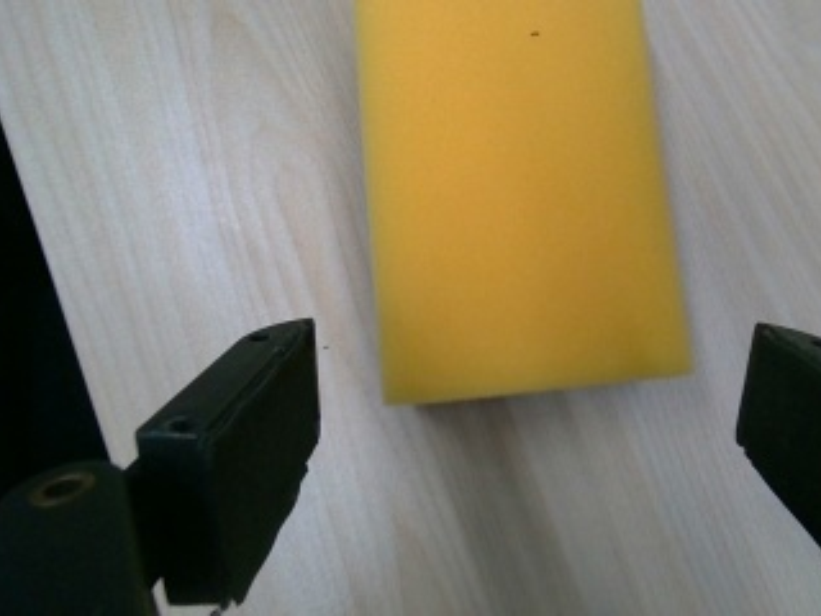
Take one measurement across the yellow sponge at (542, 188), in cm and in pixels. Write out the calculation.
True span ~ 6.8 cm
Edges: (370, 203), (662, 178)
Span in the image = sqrt((662 - 370)**2 + (203 - 178)**2) = 293 px
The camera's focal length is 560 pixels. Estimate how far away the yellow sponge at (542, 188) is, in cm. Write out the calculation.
Depth = focal length * true span / span in the image = 560 * 6.8 / 293 = 13.0 cm
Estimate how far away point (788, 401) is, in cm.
7.9
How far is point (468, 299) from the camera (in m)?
0.125
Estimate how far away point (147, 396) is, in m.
0.155
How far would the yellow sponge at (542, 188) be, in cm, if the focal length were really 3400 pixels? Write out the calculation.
Depth = focal length * true span / span in the image = 3400 * 6.8 / 293 = 78.9 cm
